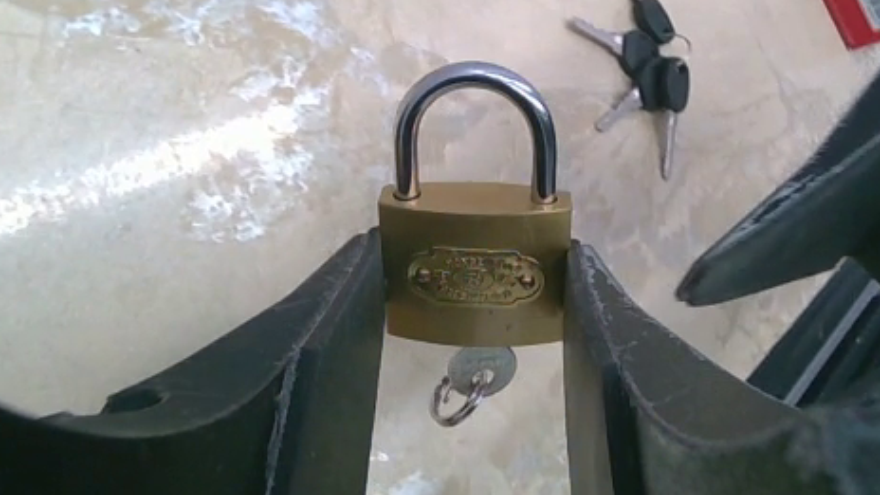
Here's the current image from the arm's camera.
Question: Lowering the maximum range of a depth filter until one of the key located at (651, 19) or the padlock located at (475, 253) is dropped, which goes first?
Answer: the key

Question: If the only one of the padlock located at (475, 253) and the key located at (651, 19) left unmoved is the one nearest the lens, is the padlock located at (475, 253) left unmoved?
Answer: yes

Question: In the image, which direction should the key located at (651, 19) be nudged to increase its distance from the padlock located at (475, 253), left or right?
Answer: right

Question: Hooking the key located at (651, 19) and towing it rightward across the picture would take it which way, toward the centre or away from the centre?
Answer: away from the centre

